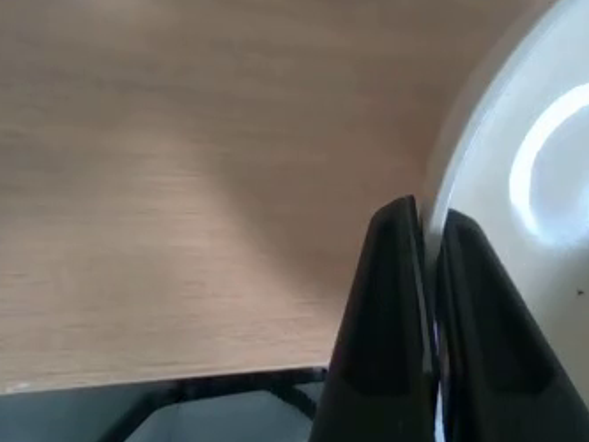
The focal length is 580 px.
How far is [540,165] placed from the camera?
140 millimetres

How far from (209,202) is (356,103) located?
52 mm

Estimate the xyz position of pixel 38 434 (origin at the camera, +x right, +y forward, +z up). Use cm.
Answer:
(-35.6, 85.4, -30.1)

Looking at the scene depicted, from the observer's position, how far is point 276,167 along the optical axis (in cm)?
16.2

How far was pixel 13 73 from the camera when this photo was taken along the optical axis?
0.141m

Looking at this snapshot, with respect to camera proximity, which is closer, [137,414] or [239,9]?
[239,9]

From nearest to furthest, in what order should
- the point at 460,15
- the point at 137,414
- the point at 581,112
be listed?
the point at 581,112 < the point at 460,15 < the point at 137,414

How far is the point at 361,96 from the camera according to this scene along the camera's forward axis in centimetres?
17.1

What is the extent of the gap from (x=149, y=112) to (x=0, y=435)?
843 millimetres

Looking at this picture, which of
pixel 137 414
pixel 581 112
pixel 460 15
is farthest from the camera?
pixel 137 414

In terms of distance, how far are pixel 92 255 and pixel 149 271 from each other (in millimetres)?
13

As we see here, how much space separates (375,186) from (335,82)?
32 mm

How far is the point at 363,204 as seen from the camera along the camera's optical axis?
0.170 meters

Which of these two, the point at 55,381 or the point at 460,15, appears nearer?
the point at 55,381

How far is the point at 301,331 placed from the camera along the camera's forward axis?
0.532 feet

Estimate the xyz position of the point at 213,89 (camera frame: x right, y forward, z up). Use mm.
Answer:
(-20, 157, 34)

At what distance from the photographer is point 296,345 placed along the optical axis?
6.35 inches

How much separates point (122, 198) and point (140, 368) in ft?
0.137

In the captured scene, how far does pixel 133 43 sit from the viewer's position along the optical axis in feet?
0.494

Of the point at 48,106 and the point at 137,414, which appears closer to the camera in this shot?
the point at 48,106

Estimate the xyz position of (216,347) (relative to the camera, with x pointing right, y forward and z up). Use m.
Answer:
(-0.020, 0.153, -0.033)

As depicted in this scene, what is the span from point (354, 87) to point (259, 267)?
0.060m

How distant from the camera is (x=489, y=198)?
0.454 ft
